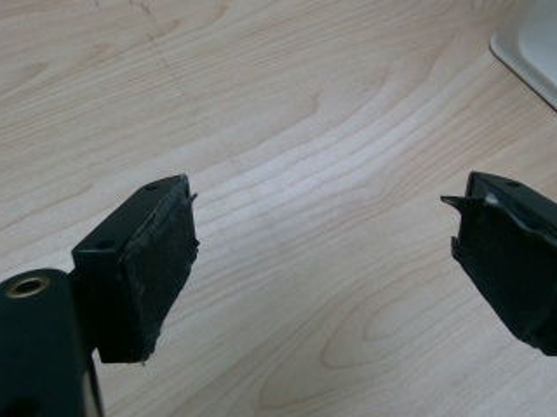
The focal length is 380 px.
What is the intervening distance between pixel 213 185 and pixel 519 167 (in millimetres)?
169

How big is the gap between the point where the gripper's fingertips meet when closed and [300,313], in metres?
0.080

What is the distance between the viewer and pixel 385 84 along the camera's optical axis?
229mm

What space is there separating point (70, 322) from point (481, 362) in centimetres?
16.2

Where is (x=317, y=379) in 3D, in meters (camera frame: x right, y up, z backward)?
(0.017, -0.071, -0.156)

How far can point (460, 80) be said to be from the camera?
0.231 meters

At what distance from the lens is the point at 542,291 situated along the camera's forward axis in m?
0.075

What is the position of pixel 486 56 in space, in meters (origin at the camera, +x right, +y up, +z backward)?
(0.139, 0.102, -0.242)

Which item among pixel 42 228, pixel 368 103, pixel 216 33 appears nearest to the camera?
pixel 42 228

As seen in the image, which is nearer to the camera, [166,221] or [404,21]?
[166,221]

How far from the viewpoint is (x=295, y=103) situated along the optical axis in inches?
8.74

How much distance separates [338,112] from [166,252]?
0.157 meters

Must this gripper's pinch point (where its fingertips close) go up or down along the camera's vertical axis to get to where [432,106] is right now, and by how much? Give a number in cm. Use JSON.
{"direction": "up", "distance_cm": 5.7}

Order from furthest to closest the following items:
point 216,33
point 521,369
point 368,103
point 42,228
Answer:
point 216,33
point 368,103
point 42,228
point 521,369

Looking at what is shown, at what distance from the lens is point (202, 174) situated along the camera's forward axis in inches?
7.88

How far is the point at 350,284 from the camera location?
174 mm

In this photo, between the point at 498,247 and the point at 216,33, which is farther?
the point at 216,33

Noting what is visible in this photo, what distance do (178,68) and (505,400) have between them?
0.242m

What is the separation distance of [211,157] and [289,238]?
63 mm

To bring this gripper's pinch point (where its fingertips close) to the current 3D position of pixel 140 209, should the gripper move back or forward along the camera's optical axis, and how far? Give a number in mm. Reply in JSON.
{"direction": "back", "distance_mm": 18}

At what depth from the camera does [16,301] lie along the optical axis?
0.069 m

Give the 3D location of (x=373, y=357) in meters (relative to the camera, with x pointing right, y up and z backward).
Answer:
(0.041, -0.064, -0.160)

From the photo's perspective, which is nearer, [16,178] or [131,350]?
[131,350]

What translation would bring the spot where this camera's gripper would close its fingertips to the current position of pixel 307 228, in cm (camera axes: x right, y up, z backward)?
(0.3, -1.4, -8.0)

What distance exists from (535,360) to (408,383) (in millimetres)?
59

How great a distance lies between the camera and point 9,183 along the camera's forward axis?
7.79 inches

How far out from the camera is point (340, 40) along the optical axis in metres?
0.246
